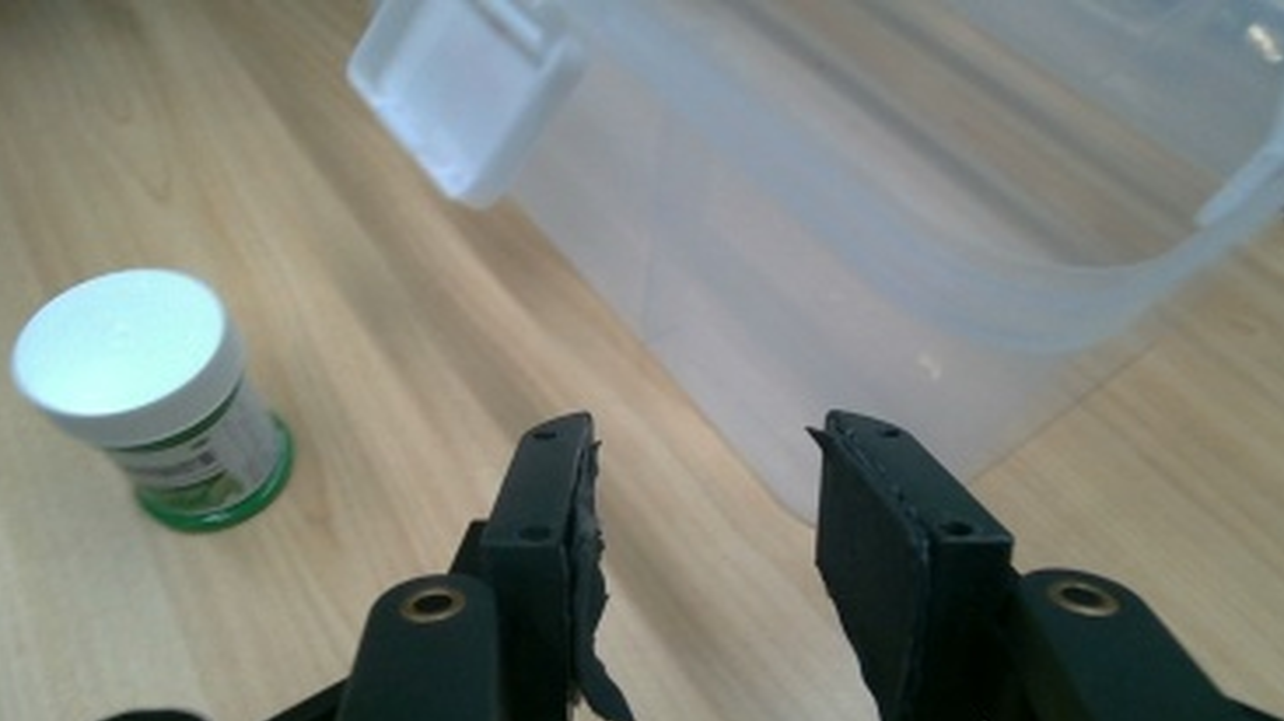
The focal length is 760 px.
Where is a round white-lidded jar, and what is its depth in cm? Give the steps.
Position in the image: (131, 351)
Edges: (110, 452), (232, 322)
Size in pixels = sqrt((232 - 110)^2 + (452 - 322)^2) = 178 px
Real size ≈ 3.6 cm
Distance from the camera = focal length * real size / size in pixels = 760 * 3.6 / 178 = 15.4 cm
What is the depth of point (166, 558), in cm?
18.9
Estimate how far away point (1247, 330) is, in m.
0.269
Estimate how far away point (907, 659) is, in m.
0.076
